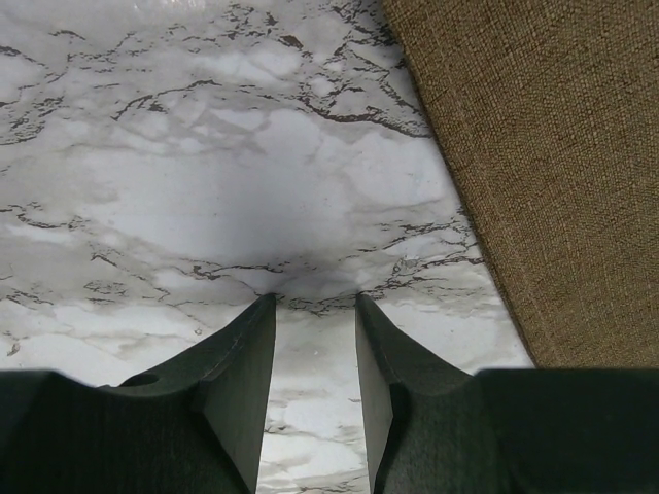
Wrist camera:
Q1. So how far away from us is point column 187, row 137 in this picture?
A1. Approximately 11.4cm.

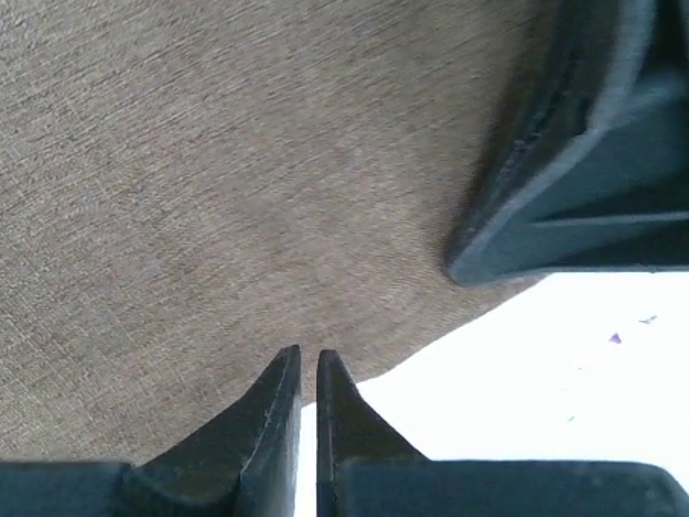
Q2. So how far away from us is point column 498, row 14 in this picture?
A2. Approximately 17.5cm.

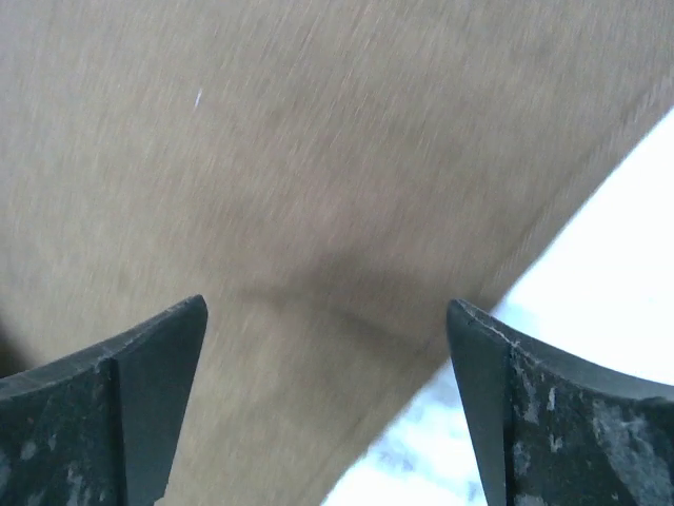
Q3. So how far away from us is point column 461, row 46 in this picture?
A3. Approximately 14.7cm.

